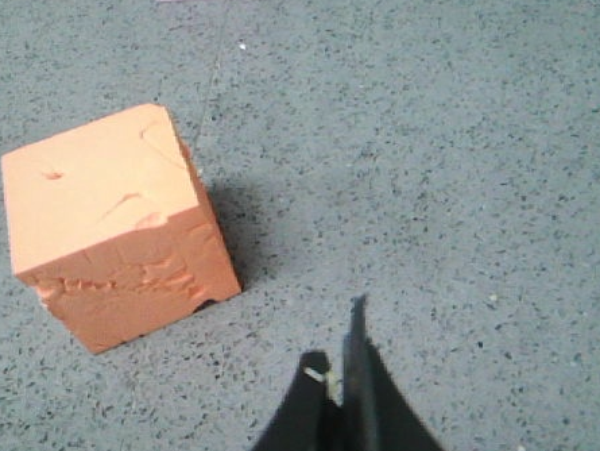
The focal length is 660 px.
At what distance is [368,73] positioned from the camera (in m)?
0.338

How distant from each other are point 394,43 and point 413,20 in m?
0.021

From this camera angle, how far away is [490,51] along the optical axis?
1.092ft

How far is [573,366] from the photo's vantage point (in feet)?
0.755

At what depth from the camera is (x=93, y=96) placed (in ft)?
1.191

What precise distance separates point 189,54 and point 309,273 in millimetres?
165

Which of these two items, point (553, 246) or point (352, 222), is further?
point (352, 222)

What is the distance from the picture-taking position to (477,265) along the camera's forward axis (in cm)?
26.1

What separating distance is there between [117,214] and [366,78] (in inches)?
6.32

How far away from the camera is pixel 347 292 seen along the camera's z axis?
26.3 cm

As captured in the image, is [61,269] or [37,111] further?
[37,111]

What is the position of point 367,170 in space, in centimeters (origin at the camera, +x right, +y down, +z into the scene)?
(3.1, -2.5, 29.9)

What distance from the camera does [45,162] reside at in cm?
24.9

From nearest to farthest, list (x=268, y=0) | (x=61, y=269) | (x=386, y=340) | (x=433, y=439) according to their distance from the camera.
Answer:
(x=433, y=439) < (x=61, y=269) < (x=386, y=340) < (x=268, y=0)

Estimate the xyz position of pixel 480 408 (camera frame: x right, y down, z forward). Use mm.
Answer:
(62, 63, 227)

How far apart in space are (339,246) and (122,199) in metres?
0.092

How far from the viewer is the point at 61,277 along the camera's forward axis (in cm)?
22.8

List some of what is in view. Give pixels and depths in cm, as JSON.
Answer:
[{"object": "big orange cube", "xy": [117, 226], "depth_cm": 22.5}]
